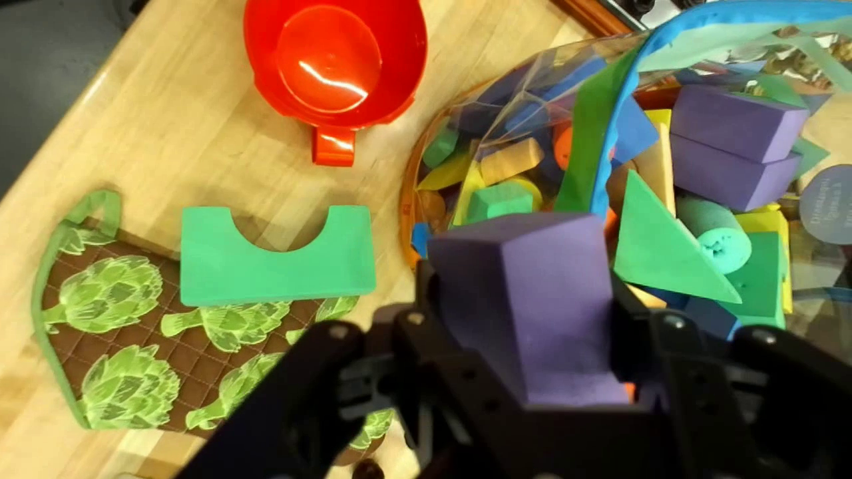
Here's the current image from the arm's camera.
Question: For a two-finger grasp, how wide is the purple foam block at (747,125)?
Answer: Maybe 3.8 centimeters.

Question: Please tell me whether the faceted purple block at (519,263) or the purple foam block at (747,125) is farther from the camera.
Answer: That's the purple foam block.

